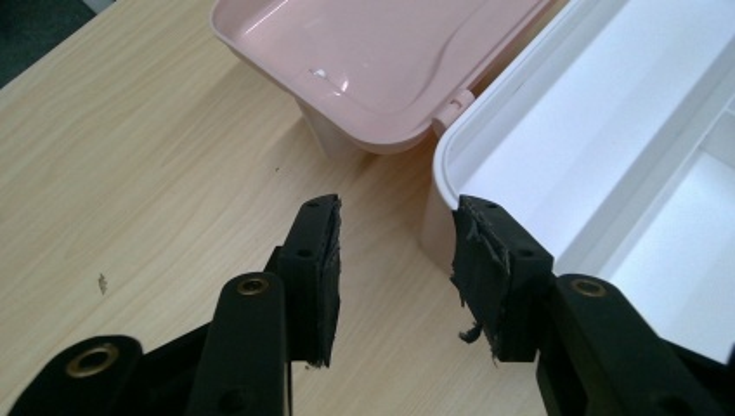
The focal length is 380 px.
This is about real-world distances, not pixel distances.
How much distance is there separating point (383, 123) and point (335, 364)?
164mm

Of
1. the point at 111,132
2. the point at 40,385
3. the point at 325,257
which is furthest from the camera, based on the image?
the point at 111,132

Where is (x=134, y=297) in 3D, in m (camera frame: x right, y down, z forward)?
(-0.170, 0.066, 0.274)

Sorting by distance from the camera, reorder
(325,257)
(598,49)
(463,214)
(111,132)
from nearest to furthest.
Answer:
(325,257), (463,214), (598,49), (111,132)

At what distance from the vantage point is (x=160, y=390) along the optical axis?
6.3cm

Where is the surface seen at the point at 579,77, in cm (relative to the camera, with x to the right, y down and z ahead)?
(11.0, -6.7, 19.1)

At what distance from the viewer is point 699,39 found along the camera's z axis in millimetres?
192

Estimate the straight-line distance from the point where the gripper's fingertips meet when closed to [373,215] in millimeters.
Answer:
171

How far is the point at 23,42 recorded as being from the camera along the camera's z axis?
1194 millimetres

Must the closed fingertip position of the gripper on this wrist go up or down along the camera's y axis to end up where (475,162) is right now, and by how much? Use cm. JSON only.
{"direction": "up", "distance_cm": 2.8}

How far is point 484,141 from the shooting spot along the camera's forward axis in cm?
17.8

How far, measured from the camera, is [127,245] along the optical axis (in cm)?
28.6

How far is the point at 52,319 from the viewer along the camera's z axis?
27.2cm

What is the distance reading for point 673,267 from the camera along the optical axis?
0.258 m

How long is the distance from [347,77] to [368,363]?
0.603ft

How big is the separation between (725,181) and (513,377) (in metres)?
0.214

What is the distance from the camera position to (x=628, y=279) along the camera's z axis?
25.6cm

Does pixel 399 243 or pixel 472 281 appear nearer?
pixel 472 281

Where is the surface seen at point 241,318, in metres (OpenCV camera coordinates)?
(-0.021, 0.019, 0.064)

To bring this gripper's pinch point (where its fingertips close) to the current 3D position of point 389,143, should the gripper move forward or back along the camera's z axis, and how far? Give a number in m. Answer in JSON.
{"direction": "forward", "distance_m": 0.061}

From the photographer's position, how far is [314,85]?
21.4 cm

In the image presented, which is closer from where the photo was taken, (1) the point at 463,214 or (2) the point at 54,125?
(1) the point at 463,214

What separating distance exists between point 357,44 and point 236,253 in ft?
0.559

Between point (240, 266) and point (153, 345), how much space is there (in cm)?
8.0

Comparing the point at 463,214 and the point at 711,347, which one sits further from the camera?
the point at 711,347

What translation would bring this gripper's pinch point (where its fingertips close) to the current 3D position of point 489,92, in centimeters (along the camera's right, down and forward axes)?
(4.4, -5.7, 5.3)

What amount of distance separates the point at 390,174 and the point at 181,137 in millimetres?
178
